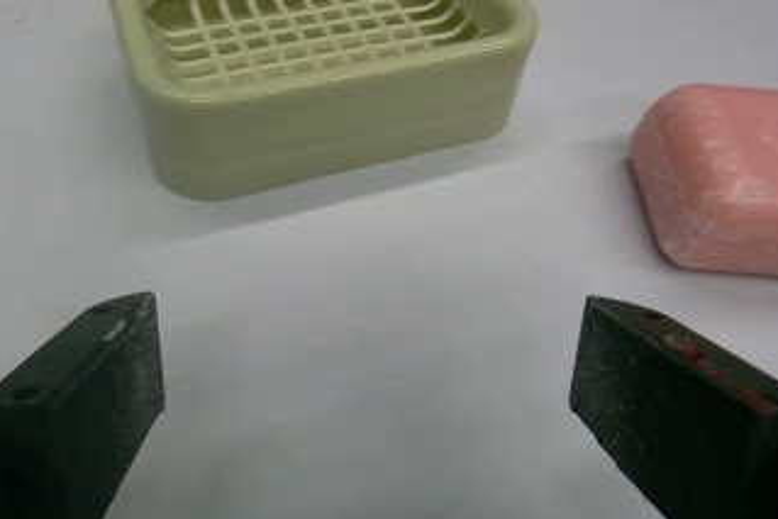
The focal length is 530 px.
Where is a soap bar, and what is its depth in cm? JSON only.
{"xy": [747, 176], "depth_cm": 13.1}
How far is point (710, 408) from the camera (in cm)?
6.5
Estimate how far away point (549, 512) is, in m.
0.113
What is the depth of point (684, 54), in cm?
20.7
